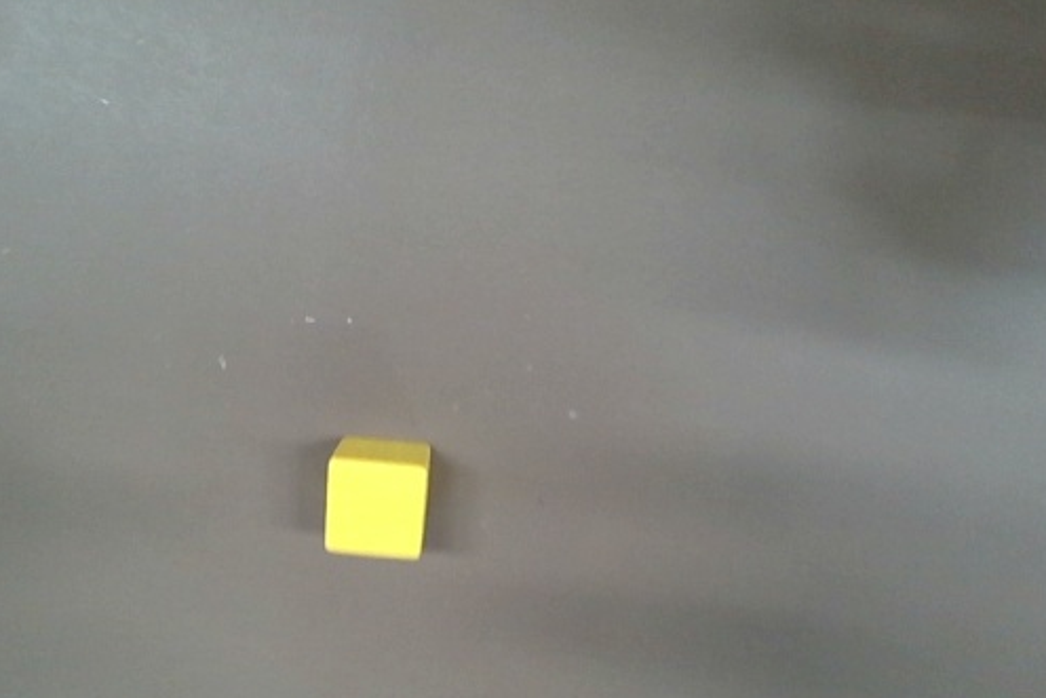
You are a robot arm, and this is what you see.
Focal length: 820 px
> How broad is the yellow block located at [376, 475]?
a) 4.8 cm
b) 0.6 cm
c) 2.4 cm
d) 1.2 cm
a)
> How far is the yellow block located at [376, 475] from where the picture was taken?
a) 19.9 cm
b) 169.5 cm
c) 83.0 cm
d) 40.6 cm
d)
